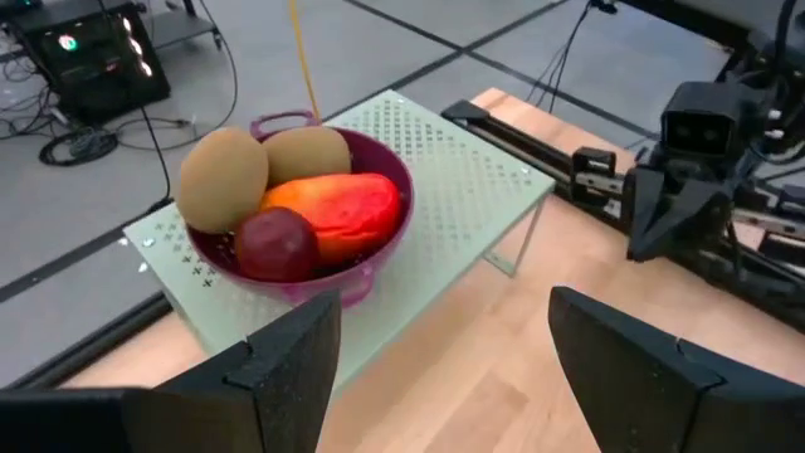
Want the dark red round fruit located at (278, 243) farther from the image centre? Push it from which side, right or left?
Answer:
right
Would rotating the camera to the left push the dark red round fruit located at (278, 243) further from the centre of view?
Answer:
no
